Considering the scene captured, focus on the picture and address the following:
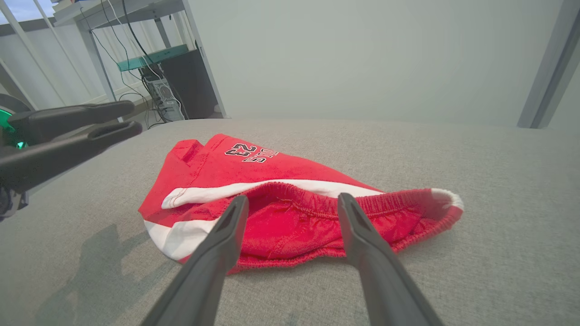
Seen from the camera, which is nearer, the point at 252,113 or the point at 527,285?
the point at 527,285

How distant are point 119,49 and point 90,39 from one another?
819mm

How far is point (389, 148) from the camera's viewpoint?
301 millimetres

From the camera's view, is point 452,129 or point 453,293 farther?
point 452,129

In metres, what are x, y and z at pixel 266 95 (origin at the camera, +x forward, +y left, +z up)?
(0.800, 0.080, 0.237)

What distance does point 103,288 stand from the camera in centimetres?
20.7

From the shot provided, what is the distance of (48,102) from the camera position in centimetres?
147.7

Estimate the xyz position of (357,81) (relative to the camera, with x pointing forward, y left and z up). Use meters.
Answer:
(0.641, -0.197, 0.233)

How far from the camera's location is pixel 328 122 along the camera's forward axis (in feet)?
1.386

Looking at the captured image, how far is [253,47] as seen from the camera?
716 mm

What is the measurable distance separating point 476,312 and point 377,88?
595mm

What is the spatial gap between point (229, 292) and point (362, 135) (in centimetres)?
27.6

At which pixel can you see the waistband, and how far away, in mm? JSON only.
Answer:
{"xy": [316, 208], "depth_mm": 189}

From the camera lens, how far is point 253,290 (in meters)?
0.173

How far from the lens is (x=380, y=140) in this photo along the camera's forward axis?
0.327m

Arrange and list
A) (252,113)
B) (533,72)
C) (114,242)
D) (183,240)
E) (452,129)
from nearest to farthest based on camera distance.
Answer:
(183,240), (114,242), (452,129), (533,72), (252,113)

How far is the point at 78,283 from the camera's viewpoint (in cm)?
21.8

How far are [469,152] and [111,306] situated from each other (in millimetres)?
414
